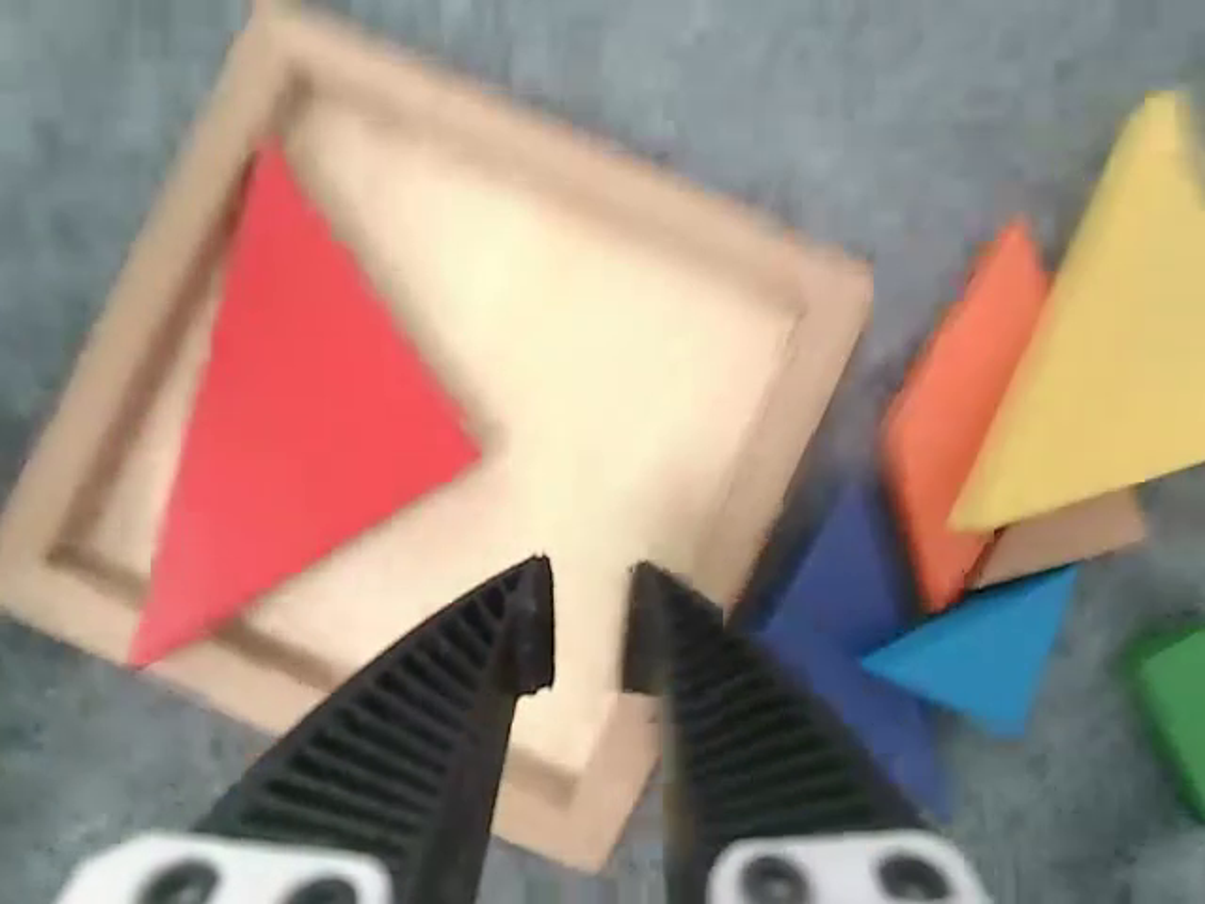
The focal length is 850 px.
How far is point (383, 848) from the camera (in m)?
0.077
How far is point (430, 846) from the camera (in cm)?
7.8
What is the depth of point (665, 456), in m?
0.163
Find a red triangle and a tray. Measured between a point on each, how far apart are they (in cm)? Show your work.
Red triangle: pixel (285, 415), depth ~ 15.8 cm
Tray: pixel (812, 368), depth ~ 15.8 cm
Gap across the image ~ 9.8 cm
Depth gap = 15.8 - 15.8 = 0.0 cm
Straight-line distance = sqrt(gap across the image**2 + depth gap**2) = sqrt(9.8**2 + 0.0**2) = 9.8 cm
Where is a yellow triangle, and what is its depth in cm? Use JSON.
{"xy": [1111, 360], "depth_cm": 15.1}
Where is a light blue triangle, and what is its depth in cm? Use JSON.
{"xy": [972, 643], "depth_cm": 15.4}
